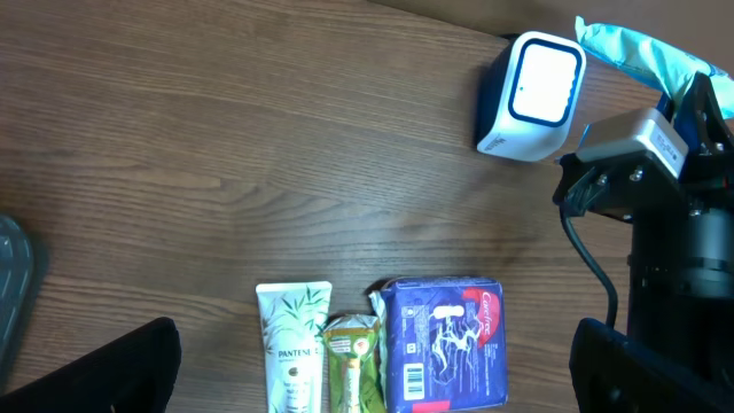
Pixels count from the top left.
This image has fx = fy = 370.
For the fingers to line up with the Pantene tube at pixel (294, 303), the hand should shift 0.076 m to the left.
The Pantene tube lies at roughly 0.378 m from the camera.
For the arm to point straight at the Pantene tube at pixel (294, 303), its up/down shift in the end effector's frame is 0.181 m down.
